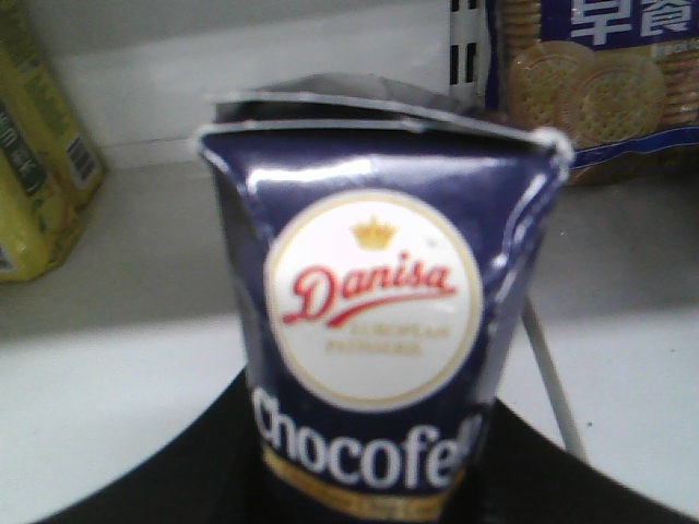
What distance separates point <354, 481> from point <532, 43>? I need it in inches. 10.8 in
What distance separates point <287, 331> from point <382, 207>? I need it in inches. 0.7 in
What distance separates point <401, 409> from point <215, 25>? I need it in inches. 14.0 in
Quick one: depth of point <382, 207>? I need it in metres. 0.065 m
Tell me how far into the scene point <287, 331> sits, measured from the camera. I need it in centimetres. 6.3 cm
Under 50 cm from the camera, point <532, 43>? yes
